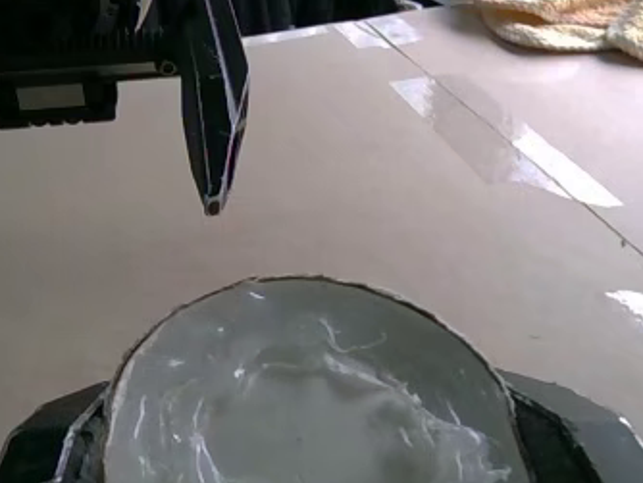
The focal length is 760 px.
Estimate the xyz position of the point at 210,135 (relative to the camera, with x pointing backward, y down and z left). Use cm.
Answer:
(-17.7, -2.4, 2.6)

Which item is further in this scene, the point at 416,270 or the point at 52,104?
the point at 416,270

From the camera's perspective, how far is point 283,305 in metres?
0.09

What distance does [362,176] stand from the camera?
1.475 ft

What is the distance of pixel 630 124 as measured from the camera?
0.50m

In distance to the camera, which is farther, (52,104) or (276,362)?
(52,104)

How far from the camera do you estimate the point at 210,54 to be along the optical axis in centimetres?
19.7

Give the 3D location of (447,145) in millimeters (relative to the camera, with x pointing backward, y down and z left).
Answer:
(-479, -57, -75)

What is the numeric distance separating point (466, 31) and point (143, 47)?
464mm

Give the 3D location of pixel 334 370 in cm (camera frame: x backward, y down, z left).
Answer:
(-8.5, 1.5, -0.1)

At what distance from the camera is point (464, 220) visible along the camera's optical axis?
41.1cm

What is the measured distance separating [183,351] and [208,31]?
13.8cm

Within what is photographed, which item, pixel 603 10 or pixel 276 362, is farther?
pixel 603 10

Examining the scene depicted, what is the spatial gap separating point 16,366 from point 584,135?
35.6cm

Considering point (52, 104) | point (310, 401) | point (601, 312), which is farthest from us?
point (601, 312)

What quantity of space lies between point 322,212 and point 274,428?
1.116 feet

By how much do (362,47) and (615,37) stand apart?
0.18 metres

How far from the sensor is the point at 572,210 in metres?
0.41

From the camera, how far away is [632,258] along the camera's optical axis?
0.38 meters

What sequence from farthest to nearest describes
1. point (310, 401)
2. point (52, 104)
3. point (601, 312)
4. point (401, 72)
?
point (401, 72) → point (601, 312) → point (52, 104) → point (310, 401)

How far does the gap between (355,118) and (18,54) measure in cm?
32.9

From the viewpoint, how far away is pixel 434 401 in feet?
0.27

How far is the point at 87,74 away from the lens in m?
0.21
